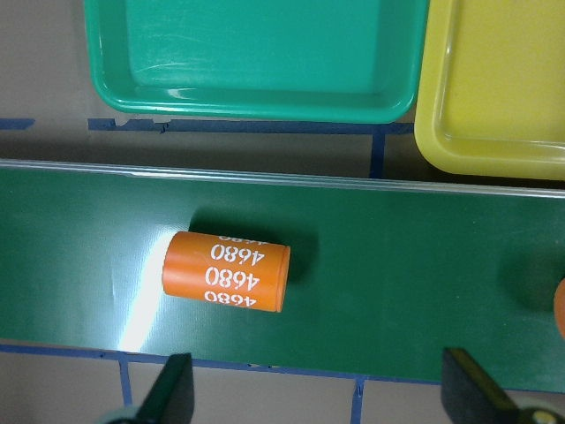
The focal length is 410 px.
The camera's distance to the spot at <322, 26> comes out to 31.1 centimetres.
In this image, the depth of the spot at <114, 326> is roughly 32.8 centimetres.
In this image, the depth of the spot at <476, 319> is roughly 29.3 centimetres.
